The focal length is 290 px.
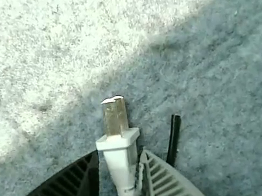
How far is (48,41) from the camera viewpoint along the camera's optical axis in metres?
0.132

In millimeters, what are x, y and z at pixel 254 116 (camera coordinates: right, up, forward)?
(56, -8, 136)

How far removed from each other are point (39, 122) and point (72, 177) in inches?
1.40

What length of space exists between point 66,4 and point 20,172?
8.0 centimetres

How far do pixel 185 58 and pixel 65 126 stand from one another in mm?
63

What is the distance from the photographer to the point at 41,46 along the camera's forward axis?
13.2 centimetres

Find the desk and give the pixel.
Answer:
[243,60]

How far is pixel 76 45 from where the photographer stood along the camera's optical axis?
0.435 feet

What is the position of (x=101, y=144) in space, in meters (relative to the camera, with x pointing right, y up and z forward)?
(-0.012, -0.019, 0.117)

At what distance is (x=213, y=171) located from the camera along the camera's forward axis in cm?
13.7

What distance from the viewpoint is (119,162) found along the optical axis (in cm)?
11.7

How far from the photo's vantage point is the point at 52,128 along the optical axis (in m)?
0.133

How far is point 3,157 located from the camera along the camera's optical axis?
0.436 ft

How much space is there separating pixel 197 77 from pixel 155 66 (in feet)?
0.065

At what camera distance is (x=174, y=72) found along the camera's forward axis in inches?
5.29
